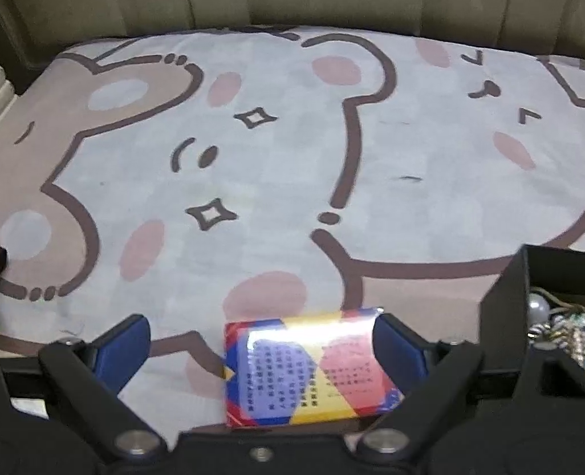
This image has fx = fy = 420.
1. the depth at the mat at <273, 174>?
Somewhere near 12.3 inches.
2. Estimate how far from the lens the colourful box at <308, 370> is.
Depth: 8.5 inches.
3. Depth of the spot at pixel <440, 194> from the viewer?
11.5 inches, roughly.
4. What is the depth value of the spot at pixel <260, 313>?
It's roughly 10.0 inches from the lens.
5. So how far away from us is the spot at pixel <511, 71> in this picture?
Somewhere near 14.3 inches.
